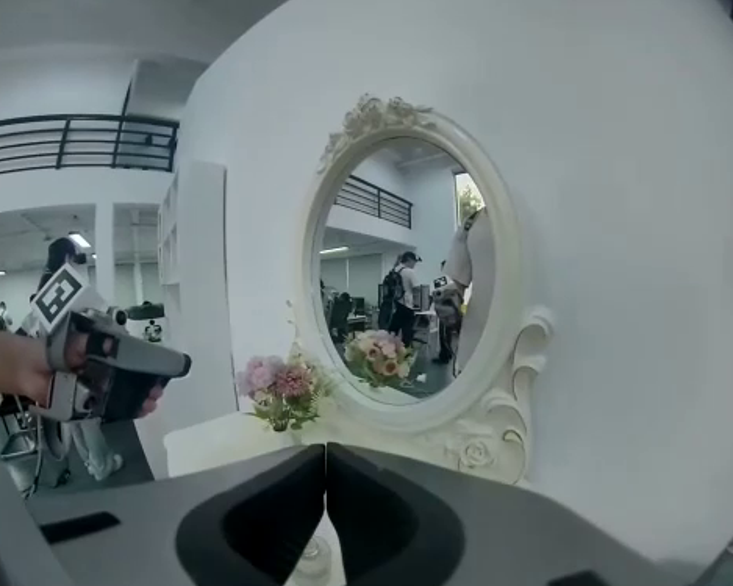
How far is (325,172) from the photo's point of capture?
1.725 feet

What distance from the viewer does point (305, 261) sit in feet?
1.982

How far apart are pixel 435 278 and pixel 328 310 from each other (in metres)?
0.308

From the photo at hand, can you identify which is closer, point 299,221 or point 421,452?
point 421,452

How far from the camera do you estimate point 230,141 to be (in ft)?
3.389

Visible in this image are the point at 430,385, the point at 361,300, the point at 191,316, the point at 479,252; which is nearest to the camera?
the point at 479,252

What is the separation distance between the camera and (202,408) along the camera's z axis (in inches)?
38.00

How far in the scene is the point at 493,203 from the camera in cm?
32.9

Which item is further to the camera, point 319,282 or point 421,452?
point 319,282

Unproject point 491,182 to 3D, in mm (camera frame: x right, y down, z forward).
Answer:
(182, -163, 325)

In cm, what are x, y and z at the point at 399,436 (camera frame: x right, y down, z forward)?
(7.5, 28.6, 42.4)

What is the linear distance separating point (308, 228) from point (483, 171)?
16.09 inches

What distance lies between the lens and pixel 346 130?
46.7cm

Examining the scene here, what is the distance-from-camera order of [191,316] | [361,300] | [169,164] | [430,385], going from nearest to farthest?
[430,385] < [361,300] < [191,316] < [169,164]

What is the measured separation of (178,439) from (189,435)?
38 millimetres

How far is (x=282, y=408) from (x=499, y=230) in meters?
0.498

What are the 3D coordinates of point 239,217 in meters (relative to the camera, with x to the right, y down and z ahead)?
(-0.545, -0.351, 0.949)

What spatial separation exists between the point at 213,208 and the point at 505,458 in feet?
4.691

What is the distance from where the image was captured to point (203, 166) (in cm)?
99.5

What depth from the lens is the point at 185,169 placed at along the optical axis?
0.924m

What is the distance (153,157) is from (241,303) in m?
3.299

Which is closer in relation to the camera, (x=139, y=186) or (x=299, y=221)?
(x=299, y=221)

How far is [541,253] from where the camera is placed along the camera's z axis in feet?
0.993
